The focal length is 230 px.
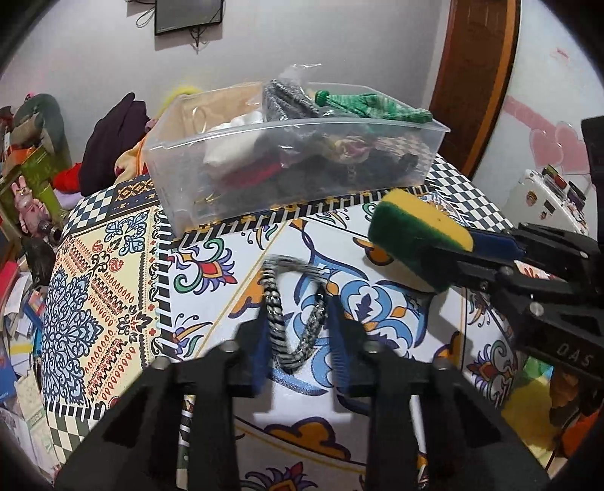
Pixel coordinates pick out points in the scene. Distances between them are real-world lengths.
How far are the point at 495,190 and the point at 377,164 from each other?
1.331 m

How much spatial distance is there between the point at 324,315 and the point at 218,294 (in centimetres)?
6.6

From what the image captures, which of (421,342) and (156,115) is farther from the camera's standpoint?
(156,115)

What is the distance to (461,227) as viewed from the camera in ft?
0.374

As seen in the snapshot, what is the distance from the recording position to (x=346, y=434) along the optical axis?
0.281 ft

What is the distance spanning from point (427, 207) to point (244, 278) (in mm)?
121

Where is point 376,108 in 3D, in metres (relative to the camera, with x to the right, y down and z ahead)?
(0.067, -0.122, 0.177)

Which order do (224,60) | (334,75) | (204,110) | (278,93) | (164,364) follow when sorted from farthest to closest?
(334,75)
(224,60)
(204,110)
(278,93)
(164,364)

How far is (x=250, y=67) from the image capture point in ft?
3.750

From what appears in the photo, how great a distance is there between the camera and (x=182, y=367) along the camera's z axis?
0.219 feet

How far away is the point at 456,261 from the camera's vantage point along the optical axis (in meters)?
0.097

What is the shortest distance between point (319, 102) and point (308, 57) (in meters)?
1.568

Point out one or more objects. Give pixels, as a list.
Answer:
- clear plastic bin (286,177)

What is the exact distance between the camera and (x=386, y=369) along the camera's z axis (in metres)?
0.065

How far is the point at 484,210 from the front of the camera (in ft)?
0.721

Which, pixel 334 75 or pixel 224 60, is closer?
pixel 224 60

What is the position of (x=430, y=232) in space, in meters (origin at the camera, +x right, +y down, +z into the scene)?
(0.068, -0.006, 0.110)

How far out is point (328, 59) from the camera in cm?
126.8
